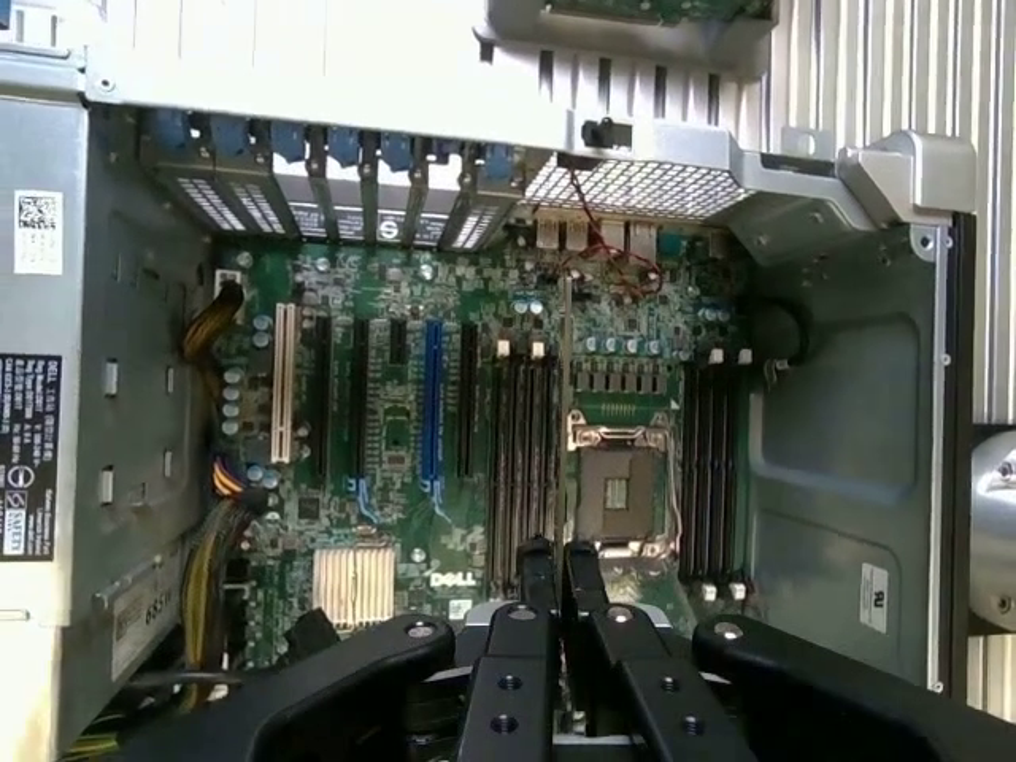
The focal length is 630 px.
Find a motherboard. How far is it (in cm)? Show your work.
Location: (432, 411)
Opposite edges: (221, 456), (681, 426)
Span in the image = sqrt((681 - 221)^2 + (456 - 426)^2) = 461 px
True span ≈ 26.9 cm
Depth = focal length * true span / span in the image = 630 * 26.9 / 461 = 36.8 cm
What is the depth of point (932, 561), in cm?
26.1
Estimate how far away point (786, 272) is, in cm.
37.2
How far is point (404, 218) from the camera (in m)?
0.305
